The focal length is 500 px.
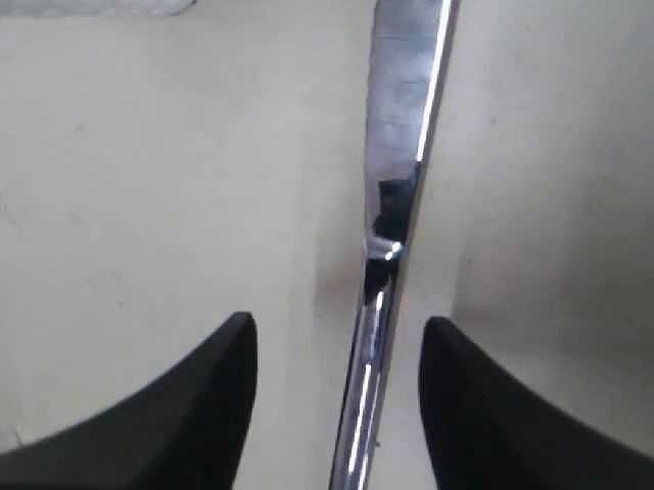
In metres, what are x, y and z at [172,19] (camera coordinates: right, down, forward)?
(-0.042, -0.056, 0.139)

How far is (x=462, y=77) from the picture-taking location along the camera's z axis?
112mm

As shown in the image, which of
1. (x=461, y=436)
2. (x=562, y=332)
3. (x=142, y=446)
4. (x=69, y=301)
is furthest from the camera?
(x=69, y=301)

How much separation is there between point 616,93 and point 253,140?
87mm

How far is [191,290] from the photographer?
0.549 feet

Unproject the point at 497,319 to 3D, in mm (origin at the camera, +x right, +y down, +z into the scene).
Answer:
(42, 23, 125)

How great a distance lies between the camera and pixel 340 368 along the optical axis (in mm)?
150

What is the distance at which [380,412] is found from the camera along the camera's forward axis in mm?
148

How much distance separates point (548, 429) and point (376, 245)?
0.07 metres

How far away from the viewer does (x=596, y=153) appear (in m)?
0.10

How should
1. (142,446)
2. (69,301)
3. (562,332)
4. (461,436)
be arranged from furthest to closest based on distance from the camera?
(69,301), (562,332), (461,436), (142,446)

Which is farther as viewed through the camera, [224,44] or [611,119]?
[224,44]

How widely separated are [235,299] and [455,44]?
9.8cm

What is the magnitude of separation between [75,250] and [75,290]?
0.02 m

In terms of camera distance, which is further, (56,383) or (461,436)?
(56,383)

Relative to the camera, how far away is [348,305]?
0.14 meters

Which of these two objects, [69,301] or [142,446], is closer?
[142,446]

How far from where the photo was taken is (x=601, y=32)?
0.10m

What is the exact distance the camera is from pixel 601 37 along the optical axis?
0.324 ft

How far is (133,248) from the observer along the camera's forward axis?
0.17 meters

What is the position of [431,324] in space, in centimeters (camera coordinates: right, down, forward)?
(2.4, 2.2, 11.3)

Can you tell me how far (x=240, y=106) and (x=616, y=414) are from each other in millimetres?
121

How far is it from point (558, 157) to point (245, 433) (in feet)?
0.29
